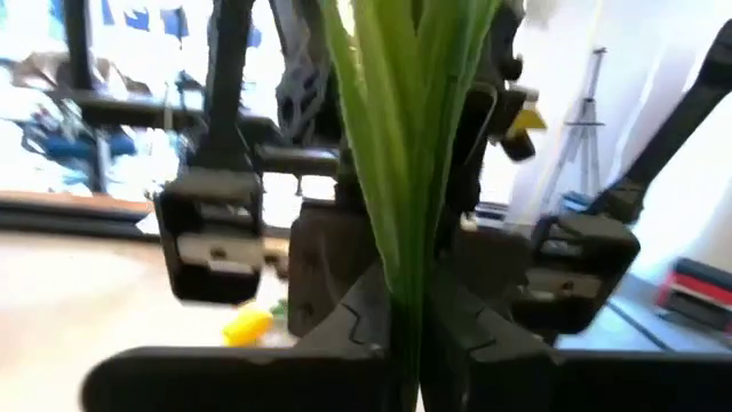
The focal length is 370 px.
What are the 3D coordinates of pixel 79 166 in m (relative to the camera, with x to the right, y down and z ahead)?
(-1.789, -0.271, 2.262)

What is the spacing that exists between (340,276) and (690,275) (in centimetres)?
327.4

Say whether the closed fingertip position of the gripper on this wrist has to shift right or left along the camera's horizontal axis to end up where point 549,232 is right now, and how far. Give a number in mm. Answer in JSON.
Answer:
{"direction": "right", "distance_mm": 60}

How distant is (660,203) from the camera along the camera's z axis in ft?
9.478

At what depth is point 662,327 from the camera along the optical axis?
244.5 centimetres

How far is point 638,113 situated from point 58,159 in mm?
4164

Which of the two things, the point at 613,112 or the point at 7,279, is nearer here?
the point at 7,279

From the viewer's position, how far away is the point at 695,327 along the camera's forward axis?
2.512m

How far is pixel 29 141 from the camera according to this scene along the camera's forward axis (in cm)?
223.7

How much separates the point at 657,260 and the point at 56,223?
3.671 m

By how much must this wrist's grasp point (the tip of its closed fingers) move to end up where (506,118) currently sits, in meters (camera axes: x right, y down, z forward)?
(0.037, -0.051, 0.017)

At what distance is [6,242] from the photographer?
0.457 metres

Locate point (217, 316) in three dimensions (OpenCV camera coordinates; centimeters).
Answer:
(-16.0, 11.2, 39.1)

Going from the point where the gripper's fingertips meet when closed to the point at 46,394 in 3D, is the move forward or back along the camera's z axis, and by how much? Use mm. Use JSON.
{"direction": "forward", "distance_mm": 167}

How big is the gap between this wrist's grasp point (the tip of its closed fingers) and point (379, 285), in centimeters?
2.8

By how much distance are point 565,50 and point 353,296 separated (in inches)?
134.34

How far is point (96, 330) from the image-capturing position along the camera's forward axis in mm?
345

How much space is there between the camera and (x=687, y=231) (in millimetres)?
2776

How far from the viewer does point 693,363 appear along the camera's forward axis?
35 millimetres

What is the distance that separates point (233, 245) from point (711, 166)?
3601 millimetres

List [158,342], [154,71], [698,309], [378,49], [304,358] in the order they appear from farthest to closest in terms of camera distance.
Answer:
[698,309] > [154,71] > [158,342] > [378,49] > [304,358]

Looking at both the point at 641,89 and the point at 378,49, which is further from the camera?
the point at 641,89

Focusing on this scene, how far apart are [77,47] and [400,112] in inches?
39.76

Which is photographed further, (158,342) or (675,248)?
(675,248)

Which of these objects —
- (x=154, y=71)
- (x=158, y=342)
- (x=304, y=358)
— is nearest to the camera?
(x=304, y=358)

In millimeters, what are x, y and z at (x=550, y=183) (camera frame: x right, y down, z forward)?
(1580, -232, 3213)

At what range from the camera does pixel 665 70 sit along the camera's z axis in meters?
2.831
